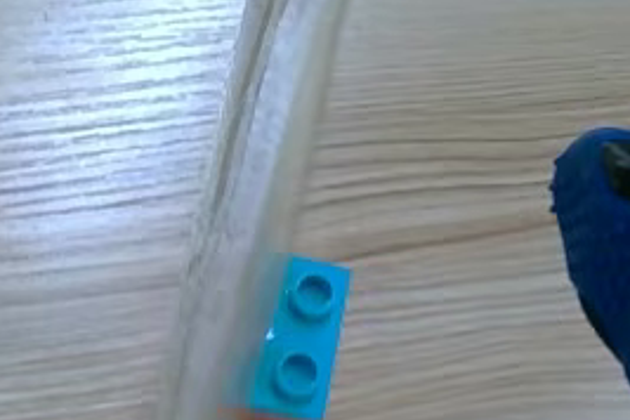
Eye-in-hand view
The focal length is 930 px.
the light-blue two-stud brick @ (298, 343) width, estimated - 1.5 centimetres.
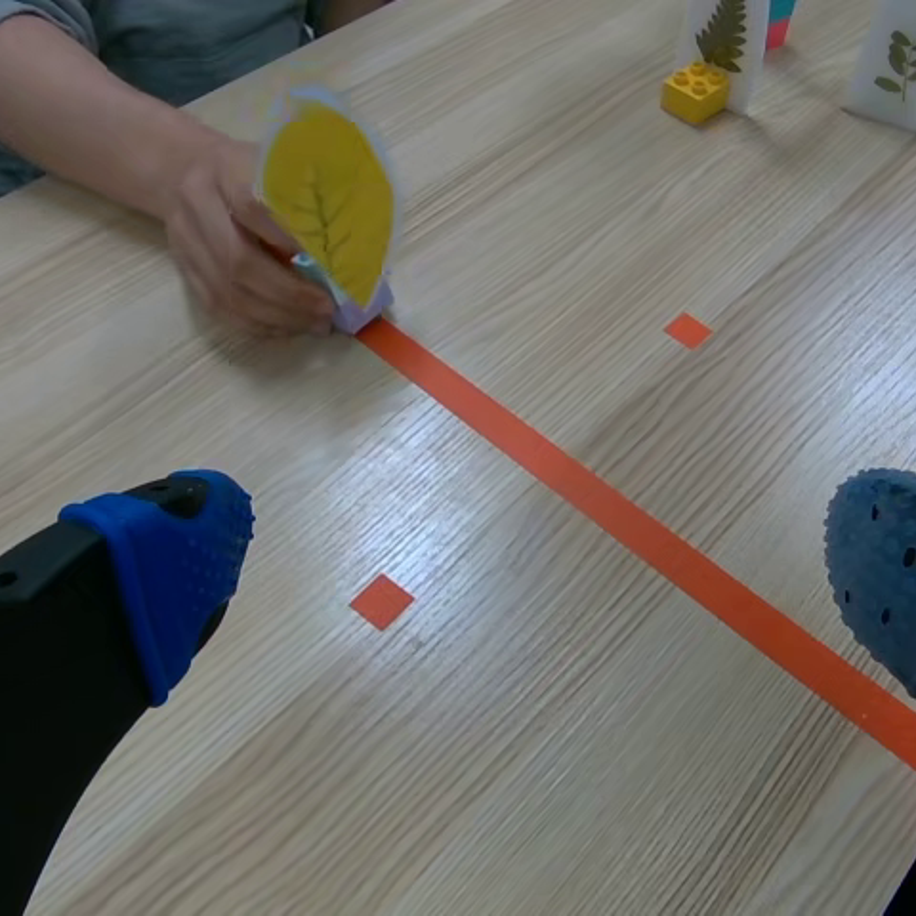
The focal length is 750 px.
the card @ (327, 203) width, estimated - 6.8 centimetres.
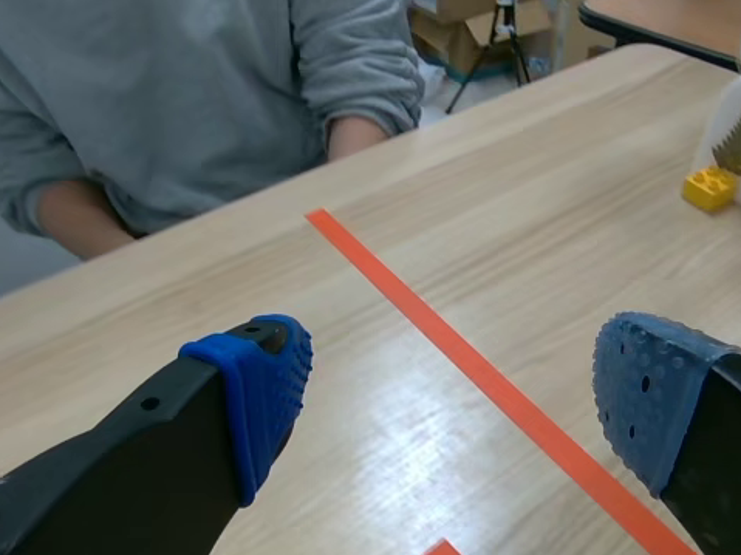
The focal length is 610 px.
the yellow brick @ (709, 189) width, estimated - 4.7 centimetres.
